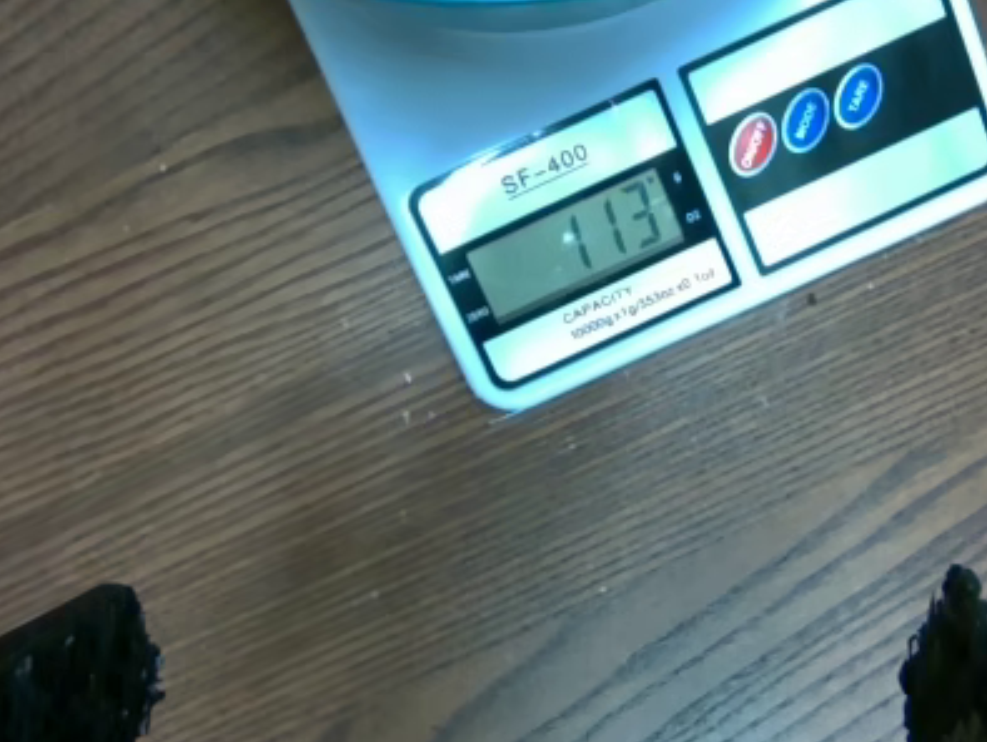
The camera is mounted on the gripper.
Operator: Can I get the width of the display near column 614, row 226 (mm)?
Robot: That'd be about 20 mm.
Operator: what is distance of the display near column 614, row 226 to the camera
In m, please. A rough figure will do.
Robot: 0.21 m from the camera.
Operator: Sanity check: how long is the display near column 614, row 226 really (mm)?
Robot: 52 mm end to end.
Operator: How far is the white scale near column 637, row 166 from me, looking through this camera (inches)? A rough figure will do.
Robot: I'd estimate 8 in.
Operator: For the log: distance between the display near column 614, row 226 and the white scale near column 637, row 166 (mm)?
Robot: Just about 16 mm.
